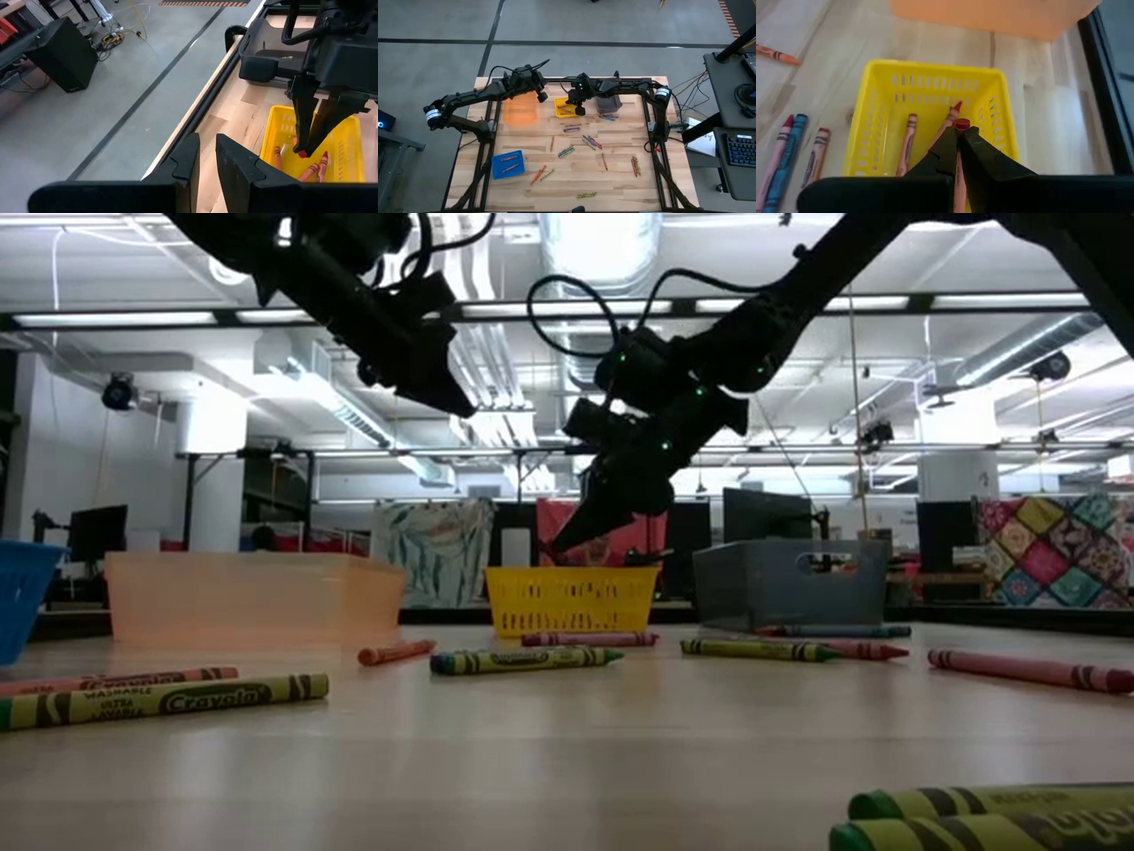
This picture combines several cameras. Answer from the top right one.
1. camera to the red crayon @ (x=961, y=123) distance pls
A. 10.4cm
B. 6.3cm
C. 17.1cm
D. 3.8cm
A.
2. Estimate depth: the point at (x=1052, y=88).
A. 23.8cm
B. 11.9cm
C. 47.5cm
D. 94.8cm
A.
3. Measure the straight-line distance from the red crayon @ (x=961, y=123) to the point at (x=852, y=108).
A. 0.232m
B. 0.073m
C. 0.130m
C.
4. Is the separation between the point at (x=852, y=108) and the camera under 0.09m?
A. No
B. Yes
A.
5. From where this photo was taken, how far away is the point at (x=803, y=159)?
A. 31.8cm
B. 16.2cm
B.
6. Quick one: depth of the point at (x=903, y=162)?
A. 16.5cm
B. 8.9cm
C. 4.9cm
A.
